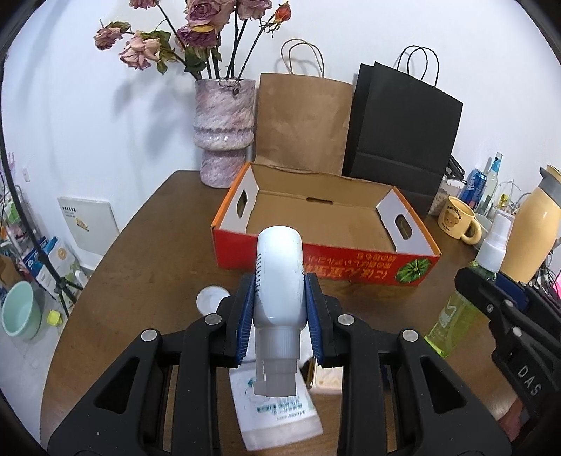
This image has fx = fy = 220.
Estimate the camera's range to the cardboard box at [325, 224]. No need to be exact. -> 40 centimeters.
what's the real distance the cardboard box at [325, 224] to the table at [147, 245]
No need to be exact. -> 32 centimeters.
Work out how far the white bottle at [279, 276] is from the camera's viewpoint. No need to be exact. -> 11 centimeters.
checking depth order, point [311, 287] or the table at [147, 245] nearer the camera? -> Point [311, 287].
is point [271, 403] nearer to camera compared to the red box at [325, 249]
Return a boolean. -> True
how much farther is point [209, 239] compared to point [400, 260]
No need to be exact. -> 8 centimeters.
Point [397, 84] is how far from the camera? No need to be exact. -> 32 centimeters.
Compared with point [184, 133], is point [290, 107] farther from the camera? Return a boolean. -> False
